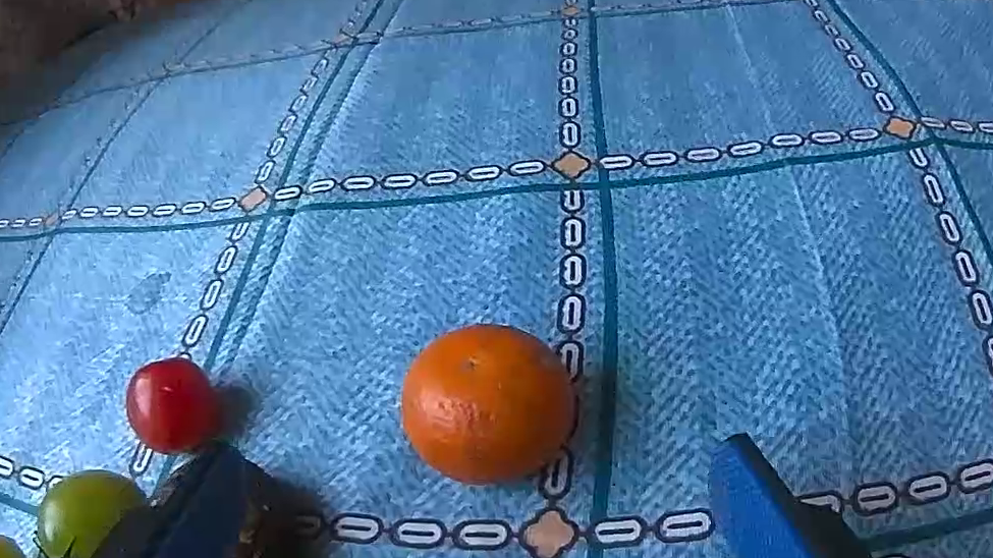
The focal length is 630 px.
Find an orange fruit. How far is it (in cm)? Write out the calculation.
Position in the image: (487, 401)
Opposite edges: (401, 404), (574, 404)
Apparent size = 574 − 401 = 173 px
True size ≈ 4.0 cm
Distance from the camera = focal length × true size ÷ apparent size = 630 × 4.0 ÷ 173 = 14.6 cm
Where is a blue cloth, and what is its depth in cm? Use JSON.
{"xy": [816, 190], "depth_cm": 18.7}
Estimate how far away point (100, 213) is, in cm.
26.0
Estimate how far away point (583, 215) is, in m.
0.204
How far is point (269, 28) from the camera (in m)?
0.367
